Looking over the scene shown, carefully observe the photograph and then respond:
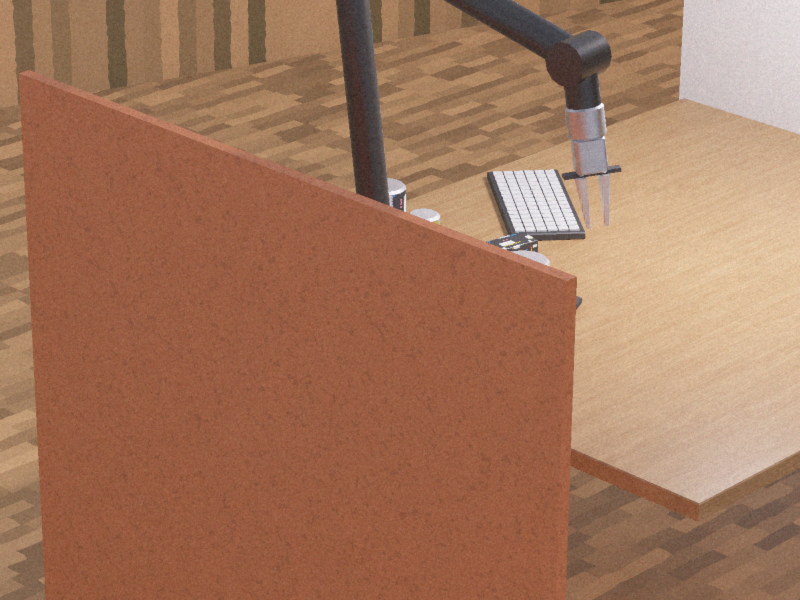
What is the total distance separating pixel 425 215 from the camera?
451.6 cm

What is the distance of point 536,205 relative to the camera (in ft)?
15.99

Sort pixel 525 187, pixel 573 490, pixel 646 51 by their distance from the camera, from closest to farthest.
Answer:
1. pixel 525 187
2. pixel 573 490
3. pixel 646 51

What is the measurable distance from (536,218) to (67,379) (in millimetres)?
927

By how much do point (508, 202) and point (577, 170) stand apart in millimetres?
850

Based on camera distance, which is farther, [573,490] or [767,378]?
[573,490]

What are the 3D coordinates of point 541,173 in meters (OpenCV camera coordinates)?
(0.256, -0.229, 5.016)

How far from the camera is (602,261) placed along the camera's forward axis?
4688 mm

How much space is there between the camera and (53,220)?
13.986 ft

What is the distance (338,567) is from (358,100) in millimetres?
743

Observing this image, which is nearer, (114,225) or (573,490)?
(114,225)

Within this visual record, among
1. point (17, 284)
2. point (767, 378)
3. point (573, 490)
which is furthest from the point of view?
point (17, 284)

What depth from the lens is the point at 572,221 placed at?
15.768ft

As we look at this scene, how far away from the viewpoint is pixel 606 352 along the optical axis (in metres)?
4.36

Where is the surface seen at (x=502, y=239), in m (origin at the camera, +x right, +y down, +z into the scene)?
(0.173, -0.102, 4.677)

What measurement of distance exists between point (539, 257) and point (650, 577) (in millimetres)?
737

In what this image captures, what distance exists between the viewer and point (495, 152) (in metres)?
6.99

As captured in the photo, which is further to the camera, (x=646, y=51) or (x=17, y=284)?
(x=646, y=51)

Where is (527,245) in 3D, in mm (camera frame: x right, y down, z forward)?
(215, -92, 4667)

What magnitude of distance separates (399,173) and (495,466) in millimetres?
3199

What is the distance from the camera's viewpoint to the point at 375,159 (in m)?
4.30

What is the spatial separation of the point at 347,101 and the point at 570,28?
145.33 inches

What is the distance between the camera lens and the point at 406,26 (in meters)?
7.80
